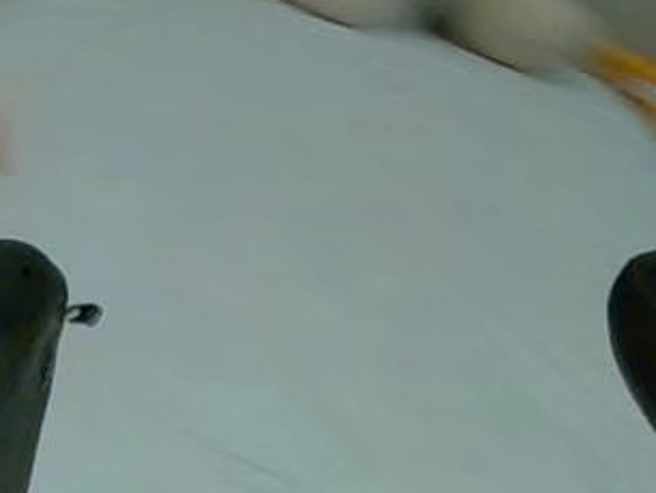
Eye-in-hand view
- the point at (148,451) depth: 37.3cm
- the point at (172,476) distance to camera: 36.7cm
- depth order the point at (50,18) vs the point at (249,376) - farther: the point at (50,18)
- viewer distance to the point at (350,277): 56.2cm
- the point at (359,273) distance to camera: 57.0cm
